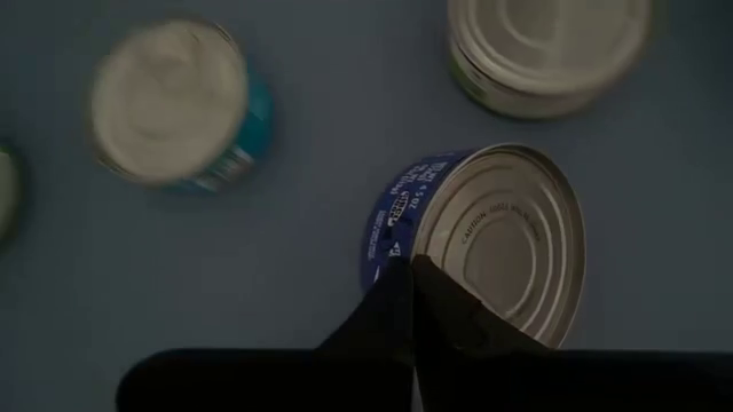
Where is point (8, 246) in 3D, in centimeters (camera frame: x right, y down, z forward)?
(-20.9, 2.2, 21.3)

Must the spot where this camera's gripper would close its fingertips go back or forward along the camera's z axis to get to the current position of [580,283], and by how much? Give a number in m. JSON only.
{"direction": "forward", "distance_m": 0.031}

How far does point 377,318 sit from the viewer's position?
0.07 m

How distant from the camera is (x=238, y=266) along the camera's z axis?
0.632ft

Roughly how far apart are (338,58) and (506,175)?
0.12m

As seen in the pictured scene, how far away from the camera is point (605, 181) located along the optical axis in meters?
0.17

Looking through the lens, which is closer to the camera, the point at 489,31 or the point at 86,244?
the point at 489,31

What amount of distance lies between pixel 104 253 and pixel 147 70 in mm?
103

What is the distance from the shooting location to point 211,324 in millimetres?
190

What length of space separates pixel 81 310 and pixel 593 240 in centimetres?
26.6

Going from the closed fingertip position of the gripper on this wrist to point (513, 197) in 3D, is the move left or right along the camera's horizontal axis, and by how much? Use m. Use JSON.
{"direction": "right", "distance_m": 0.039}

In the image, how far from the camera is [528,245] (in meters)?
0.13

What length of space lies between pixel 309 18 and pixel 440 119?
95 mm

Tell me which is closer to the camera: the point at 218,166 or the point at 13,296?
the point at 218,166

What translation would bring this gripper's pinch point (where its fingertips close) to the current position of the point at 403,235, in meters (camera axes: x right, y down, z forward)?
(0.000, -0.010, 0.003)

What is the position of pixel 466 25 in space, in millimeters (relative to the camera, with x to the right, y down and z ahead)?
(42, -80, 162)

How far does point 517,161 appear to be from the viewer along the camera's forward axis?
125 millimetres

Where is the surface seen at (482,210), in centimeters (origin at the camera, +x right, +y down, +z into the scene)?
(3.7, 0.1, 12.3)

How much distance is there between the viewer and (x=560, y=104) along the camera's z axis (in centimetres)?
16.2

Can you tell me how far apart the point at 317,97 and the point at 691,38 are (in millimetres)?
186

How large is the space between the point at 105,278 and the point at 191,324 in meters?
0.06

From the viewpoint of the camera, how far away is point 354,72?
200mm

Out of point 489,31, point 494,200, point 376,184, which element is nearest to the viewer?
point 494,200

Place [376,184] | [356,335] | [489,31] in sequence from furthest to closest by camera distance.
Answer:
[376,184], [489,31], [356,335]

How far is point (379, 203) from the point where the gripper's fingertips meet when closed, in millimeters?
29

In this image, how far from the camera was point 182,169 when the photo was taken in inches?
6.80

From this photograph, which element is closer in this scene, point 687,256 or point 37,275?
point 687,256
